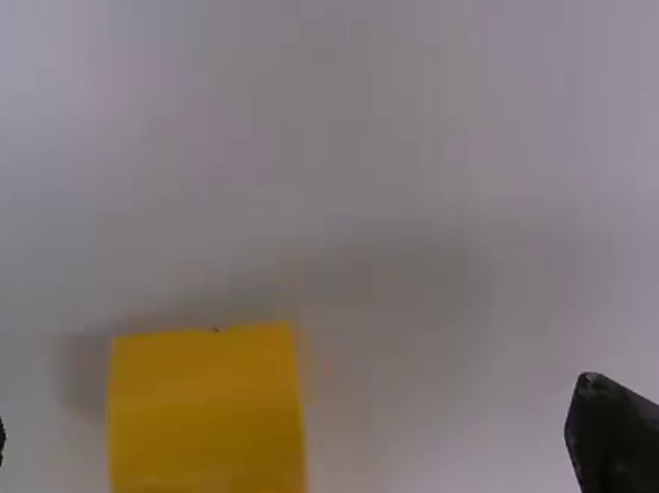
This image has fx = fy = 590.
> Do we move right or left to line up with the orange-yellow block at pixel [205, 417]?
That's left.
